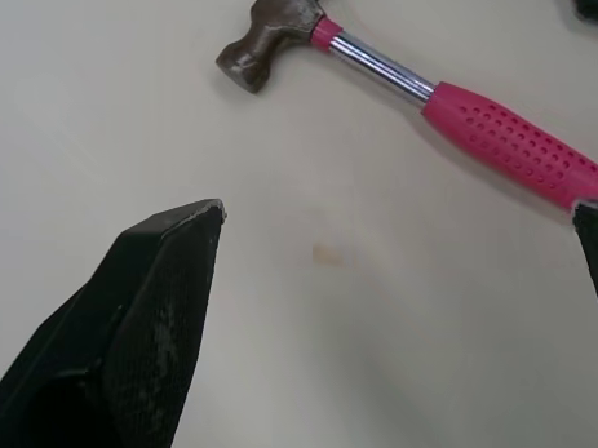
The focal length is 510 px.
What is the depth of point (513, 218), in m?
0.191
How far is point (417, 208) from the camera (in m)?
0.194
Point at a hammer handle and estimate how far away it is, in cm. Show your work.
Location: (487, 129)
Edge pixels: (538, 194), (566, 146)
Size in pixels = sqrt((566 - 538)^2 + (194 - 146)^2) = 56 px
True size: about 2.0 cm
Distance from the camera = focal length * true size / size in pixels = 510 * 2.0 / 56 = 18.2 cm
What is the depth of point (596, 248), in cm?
9.4
